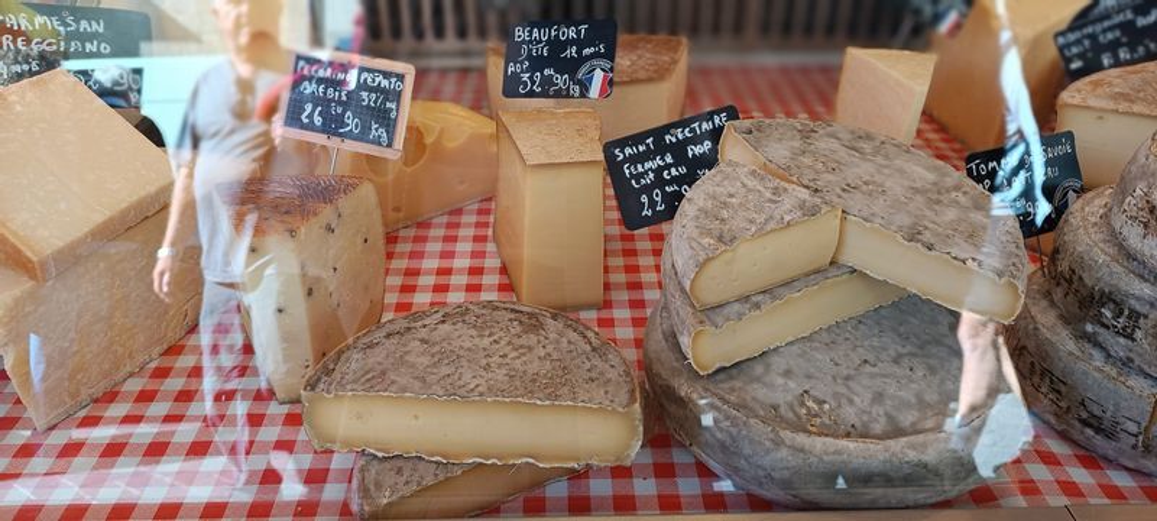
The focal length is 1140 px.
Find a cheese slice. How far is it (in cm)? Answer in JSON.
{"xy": [479, 390], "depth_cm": 66.7}
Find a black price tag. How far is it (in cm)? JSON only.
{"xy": [664, 165], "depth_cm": 85.2}
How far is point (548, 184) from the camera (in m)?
0.831
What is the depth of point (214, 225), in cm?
74.4
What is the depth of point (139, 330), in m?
0.797
